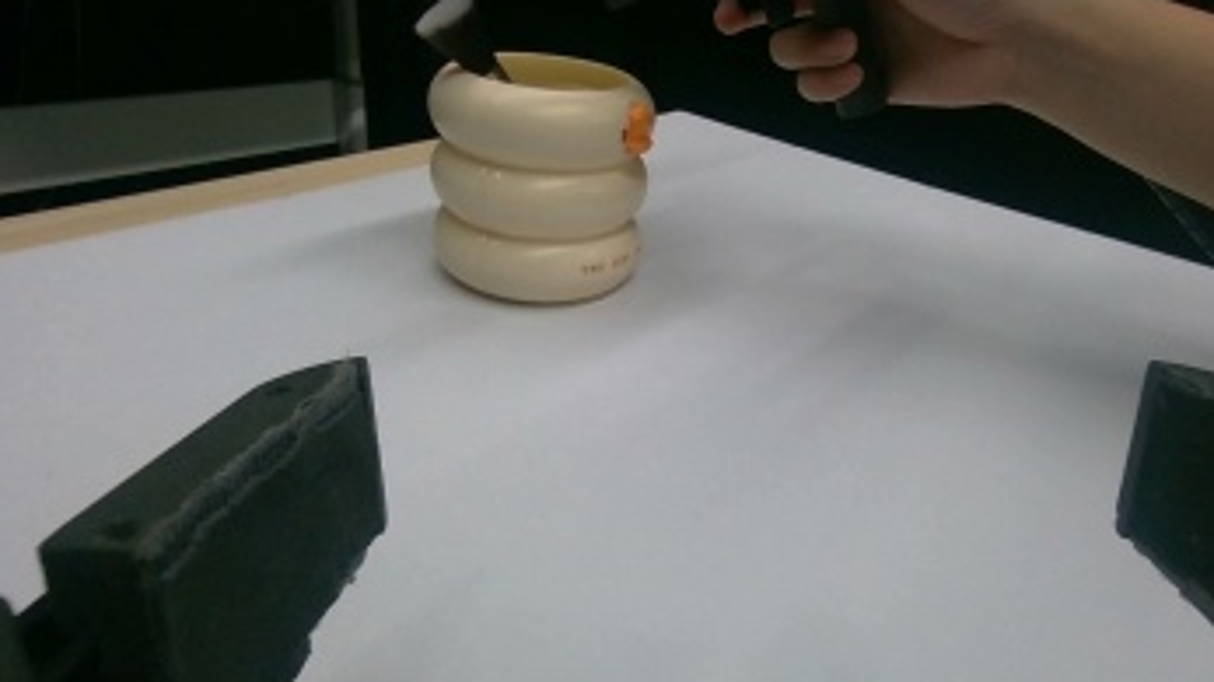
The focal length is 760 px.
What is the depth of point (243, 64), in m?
1.638
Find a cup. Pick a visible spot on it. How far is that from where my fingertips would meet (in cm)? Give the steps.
Where the fingertips would meet: at (747, 386), depth ≈ 11.4 cm
Cup: at (544, 134), depth ≈ 31.6 cm
Forward = object depth − fingertip depth = 31.6 − 11.4 = 20.2 cm
Right of the fingertips ≈ -6.7 cm
Down from the fingertips ≈ -9.1 cm
Straight-line distance = √(forward² + right² + down²) = √(20.2² + (-6.7)² + (-9.1)²) = 23.1 cm
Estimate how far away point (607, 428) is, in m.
0.289
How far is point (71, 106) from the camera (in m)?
1.461
